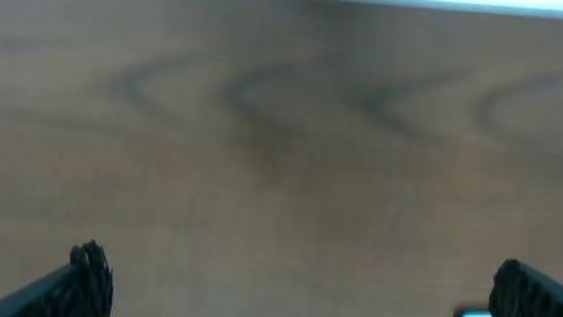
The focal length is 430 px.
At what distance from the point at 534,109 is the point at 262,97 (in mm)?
227

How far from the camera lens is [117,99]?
1.118 feet

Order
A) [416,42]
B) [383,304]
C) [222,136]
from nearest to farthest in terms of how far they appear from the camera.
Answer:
[383,304], [222,136], [416,42]

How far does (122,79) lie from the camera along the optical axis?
0.35m

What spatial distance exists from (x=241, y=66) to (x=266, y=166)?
8.8 centimetres

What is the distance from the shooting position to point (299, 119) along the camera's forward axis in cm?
33.8

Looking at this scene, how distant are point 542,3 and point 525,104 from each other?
100 millimetres

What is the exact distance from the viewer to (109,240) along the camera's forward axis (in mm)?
311

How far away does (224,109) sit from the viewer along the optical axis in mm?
339

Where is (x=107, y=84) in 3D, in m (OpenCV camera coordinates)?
(-0.139, -0.059, 0.344)

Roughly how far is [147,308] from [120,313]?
18mm

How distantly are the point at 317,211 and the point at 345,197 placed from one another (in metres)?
0.02

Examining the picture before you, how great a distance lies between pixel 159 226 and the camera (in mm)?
314

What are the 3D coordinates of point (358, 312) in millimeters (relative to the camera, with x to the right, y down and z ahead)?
(54, 106, 299)

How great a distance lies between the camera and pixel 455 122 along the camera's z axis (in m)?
0.34

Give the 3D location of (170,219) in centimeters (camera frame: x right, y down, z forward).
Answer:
(-8.0, 4.3, 31.5)

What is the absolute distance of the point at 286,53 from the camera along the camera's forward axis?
355mm

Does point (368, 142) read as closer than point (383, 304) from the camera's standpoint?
No

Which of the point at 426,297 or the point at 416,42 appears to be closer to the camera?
the point at 426,297

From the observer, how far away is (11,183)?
1.053 feet

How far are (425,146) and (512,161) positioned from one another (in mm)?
71

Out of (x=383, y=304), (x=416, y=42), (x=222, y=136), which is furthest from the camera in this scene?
(x=416, y=42)

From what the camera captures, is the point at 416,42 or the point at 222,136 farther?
the point at 416,42
